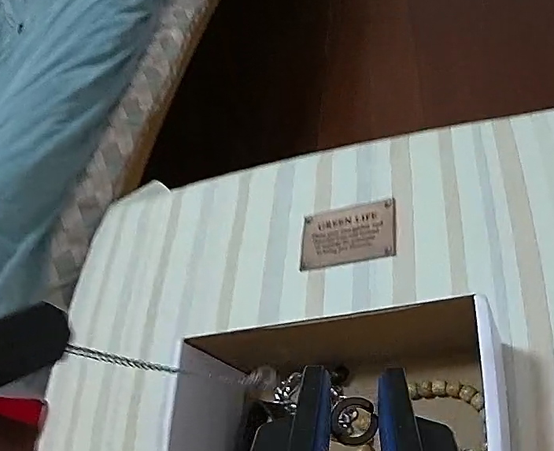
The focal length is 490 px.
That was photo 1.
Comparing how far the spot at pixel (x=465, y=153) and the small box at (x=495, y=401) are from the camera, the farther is the spot at pixel (x=465, y=153).
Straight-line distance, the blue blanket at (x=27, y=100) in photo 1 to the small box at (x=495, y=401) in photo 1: 66 centimeters.
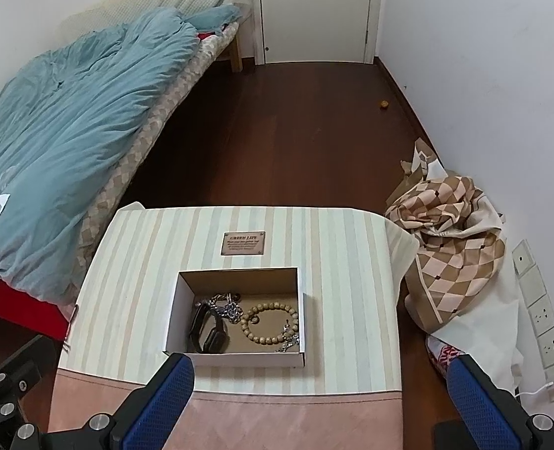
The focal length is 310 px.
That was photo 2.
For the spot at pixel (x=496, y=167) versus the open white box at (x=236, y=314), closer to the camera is the open white box at (x=236, y=314).
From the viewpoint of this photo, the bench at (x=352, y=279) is 47 centimeters away.
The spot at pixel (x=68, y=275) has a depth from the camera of 53 centimeters.
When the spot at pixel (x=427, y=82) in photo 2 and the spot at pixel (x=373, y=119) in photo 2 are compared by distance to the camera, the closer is the spot at pixel (x=427, y=82) in photo 2.
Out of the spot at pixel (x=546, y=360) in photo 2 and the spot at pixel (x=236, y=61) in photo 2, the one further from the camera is the spot at pixel (x=236, y=61) in photo 2.
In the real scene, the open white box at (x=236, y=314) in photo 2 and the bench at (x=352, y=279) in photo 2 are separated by 19 centimeters, point to point.
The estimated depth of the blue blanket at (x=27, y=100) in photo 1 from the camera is 60 centimeters.
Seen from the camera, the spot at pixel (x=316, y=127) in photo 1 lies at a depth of 116 centimeters.
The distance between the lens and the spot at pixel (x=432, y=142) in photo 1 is 36 centimeters.
